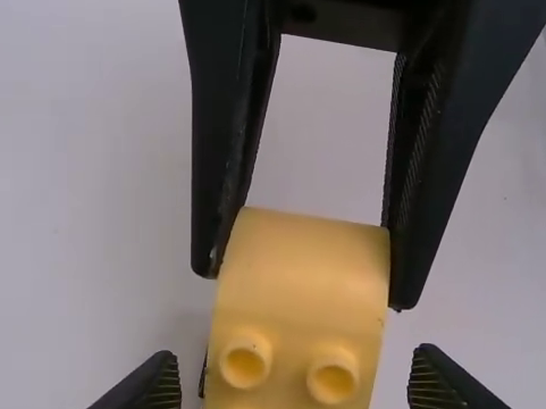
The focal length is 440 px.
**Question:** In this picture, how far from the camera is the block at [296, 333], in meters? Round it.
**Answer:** 0.08

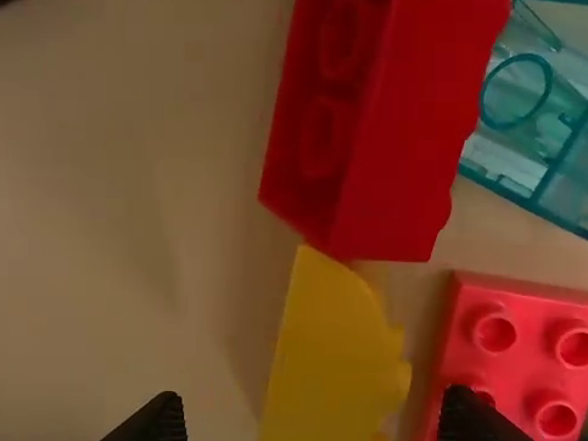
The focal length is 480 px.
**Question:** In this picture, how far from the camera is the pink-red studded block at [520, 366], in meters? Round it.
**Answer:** 0.09

